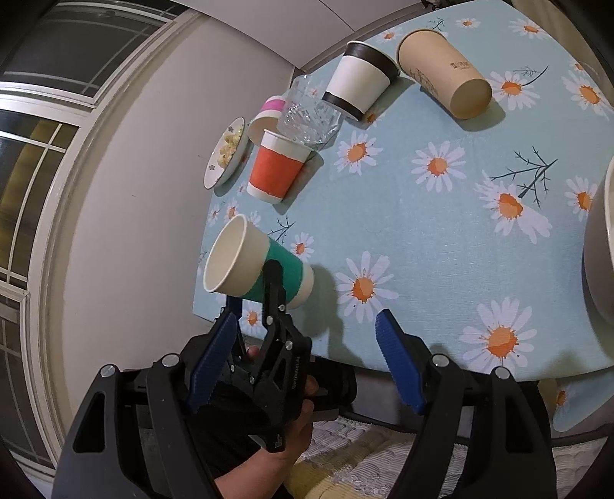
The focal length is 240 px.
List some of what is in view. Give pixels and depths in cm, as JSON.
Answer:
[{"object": "tablecloth", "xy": [441, 230], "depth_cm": 16.7}]

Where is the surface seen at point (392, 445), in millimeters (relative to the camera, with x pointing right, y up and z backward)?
(163, -352, -309)

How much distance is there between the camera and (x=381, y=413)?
1.758 ft

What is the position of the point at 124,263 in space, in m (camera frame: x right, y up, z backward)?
(-0.598, -0.026, -0.620)

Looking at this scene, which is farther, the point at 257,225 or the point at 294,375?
the point at 257,225

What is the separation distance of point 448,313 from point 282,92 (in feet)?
4.940

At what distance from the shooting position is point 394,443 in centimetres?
31.0

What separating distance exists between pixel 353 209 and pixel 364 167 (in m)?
0.050

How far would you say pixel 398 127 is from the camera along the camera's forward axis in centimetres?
21.5

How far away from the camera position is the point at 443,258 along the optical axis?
0.531 feet

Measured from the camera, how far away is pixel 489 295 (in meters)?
0.129

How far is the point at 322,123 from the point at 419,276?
227 mm

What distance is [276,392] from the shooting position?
0.156 m

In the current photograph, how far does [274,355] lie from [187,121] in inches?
39.87

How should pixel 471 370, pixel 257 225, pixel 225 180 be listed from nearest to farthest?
pixel 471 370 → pixel 257 225 → pixel 225 180

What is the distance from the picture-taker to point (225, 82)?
922mm

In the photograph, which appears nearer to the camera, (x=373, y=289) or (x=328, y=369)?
(x=373, y=289)

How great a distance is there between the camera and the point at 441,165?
0.174 meters
